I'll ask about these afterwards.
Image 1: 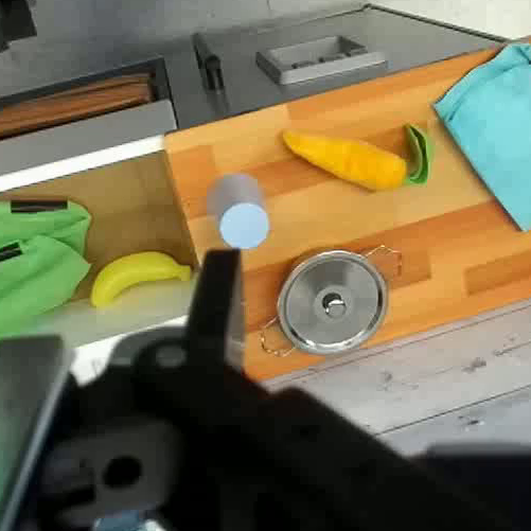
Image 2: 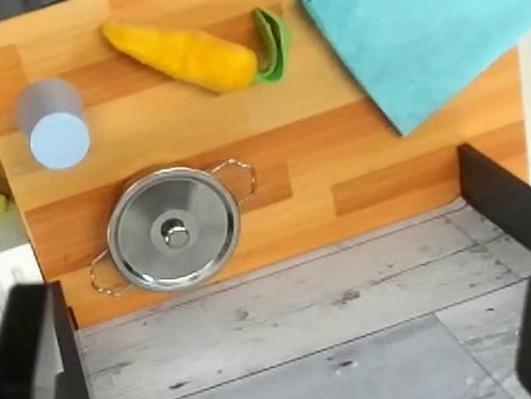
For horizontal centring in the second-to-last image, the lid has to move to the left.
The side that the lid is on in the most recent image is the left.
